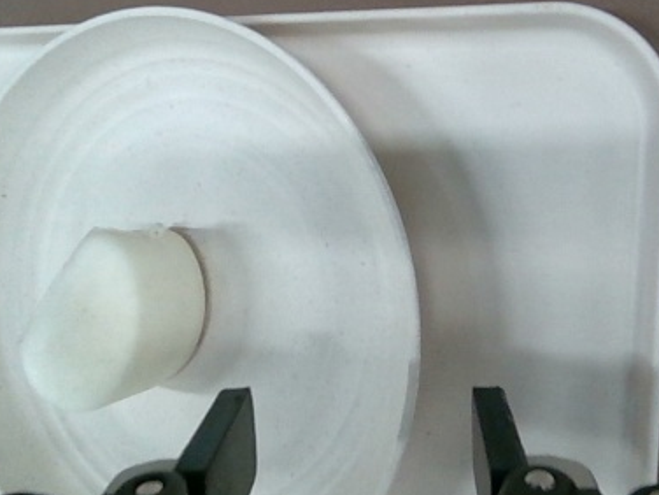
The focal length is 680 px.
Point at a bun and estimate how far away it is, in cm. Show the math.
Position in the image: (120, 322)
Edge pixels: (60, 407), (181, 235)
Size in the image = √((181 − 60)² + (407 − 235)²) = 210 px
True size ≈ 6.6 cm
Distance from the camera = focal length × true size ÷ size in the image = 680 × 6.6 ÷ 210 = 21.4 cm
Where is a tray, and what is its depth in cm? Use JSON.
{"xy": [544, 190], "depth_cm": 19.6}
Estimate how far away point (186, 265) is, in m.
0.23
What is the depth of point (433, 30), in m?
0.21
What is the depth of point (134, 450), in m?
0.26
